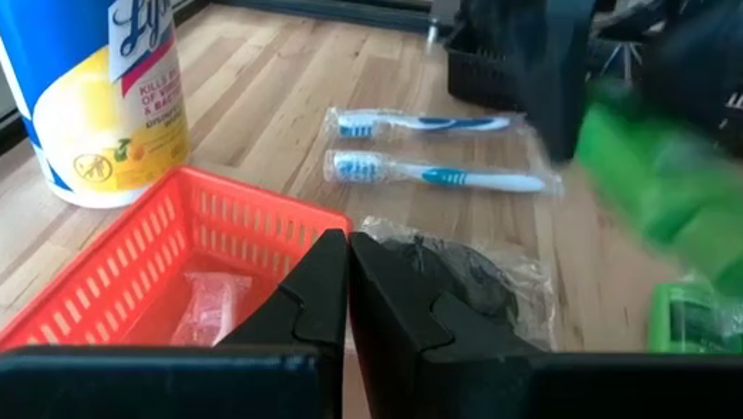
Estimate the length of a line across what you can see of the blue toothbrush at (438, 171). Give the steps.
Actual size ≈ 16.5 cm
Endpoints: (325, 165), (538, 177)
Size in the image = √((538 - 325)² + (177 - 165)²) = 213 px
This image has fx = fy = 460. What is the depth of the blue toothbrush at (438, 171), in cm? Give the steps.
Depth = focal length · actual size / size in the image = 460 · 16.5 / 213 = 35.6 cm
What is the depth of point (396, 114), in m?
0.411
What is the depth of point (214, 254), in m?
0.286
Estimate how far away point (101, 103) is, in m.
0.270
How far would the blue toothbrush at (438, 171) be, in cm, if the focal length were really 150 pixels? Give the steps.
Depth = focal length · actual size / size in the image = 150 · 16.5 / 213 = 11.6 cm
